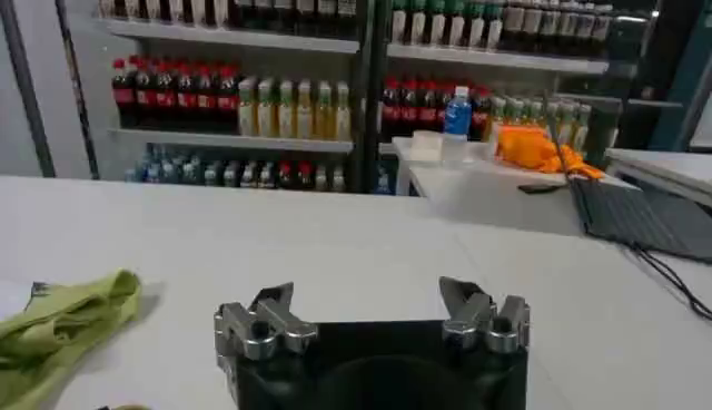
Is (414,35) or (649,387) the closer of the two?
(649,387)

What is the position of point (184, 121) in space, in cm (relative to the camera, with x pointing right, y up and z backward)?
(-66.2, 33.7, -137.6)

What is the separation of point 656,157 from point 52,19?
8.613 ft

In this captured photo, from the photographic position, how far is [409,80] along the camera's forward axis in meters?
1.41

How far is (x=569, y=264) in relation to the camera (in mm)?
542

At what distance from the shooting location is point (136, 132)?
4.341ft

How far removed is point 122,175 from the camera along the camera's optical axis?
4.754ft

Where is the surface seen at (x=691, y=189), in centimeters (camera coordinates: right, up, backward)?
(99.0, 6.6, -109.0)

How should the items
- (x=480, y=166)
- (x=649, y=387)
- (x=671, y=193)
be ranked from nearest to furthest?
(x=649, y=387) → (x=480, y=166) → (x=671, y=193)

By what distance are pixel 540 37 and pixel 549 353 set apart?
4.574 ft

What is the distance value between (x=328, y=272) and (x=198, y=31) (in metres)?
1.15

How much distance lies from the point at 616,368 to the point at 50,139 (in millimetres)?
2467

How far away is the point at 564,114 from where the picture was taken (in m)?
1.48

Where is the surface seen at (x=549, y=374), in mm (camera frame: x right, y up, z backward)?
(176, -152, -341)

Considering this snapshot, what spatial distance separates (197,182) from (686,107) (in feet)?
9.01

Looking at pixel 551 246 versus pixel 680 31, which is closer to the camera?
pixel 551 246

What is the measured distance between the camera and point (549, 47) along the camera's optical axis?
4.675 feet

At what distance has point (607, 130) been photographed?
141.3cm

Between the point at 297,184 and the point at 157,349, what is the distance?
114.4cm

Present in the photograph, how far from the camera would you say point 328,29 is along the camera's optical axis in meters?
1.34

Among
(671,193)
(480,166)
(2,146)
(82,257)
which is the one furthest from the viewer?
(2,146)

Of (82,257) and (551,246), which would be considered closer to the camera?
(82,257)

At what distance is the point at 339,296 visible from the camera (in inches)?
16.83
